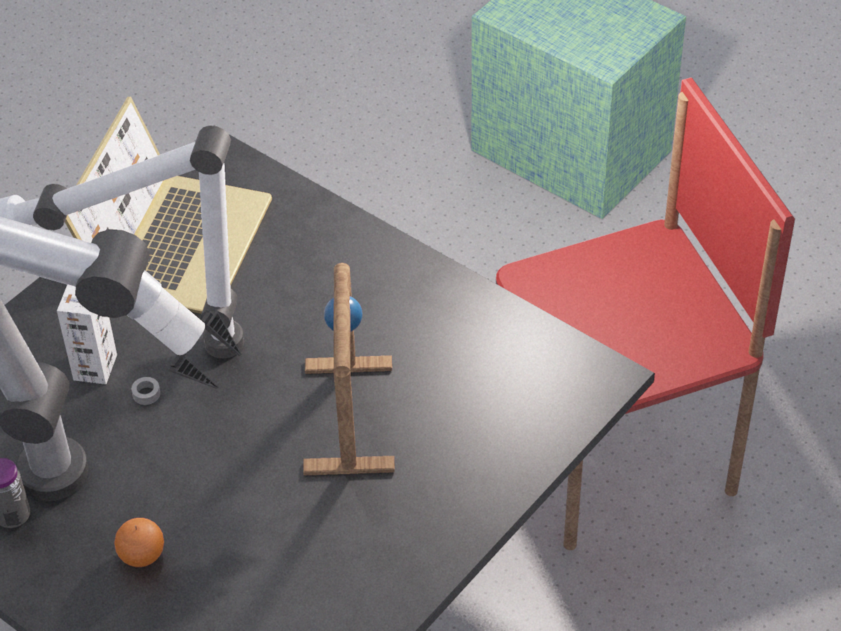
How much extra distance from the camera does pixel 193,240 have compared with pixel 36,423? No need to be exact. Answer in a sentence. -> It's 0.6m farther away.
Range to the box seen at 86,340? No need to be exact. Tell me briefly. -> About 3.4m from the camera.
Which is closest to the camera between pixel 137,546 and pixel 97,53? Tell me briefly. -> Going with pixel 137,546.
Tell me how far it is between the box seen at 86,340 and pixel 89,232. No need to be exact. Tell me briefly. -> Roughly 0.3m in a straight line.
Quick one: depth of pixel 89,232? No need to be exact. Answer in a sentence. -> The depth is 3.5m.
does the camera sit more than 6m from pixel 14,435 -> No.
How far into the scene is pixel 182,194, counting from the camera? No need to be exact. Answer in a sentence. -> Its depth is about 3.8m.
